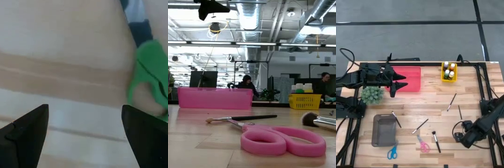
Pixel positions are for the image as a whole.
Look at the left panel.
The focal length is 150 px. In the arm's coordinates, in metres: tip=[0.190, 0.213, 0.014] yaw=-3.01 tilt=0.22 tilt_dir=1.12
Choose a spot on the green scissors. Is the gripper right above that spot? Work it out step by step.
Green scissors: pixel (164, 81)
Spot straight below the gripper: (88, 88)
Error right in the image: about 0.058 m
Error up in the image: about 0.013 m
Image right, in the arm's axes = (cos(yaw), sin(yaw)) = (cos(-3.01), sin(-3.01)) = (-0.991, -0.131)
Image up, in the arm's axes = (-sin(yaw), cos(yaw)) = (0.131, -0.991)
Move = error right * image right + error up * image up = 0.058 * (-0.991, -0.131) + 0.013 * (0.131, -0.991) = (-0.056, -0.020) m
Goal = tip + move = (0.190, 0.213) + (-0.056, -0.020) = (0.134, 0.193) m
Distance to move = sqrt((-0.056)^2 + (-0.020)^2) = 0.059 m
Lined up (within 0.02 m)? 0.059 >= 0.02, so no
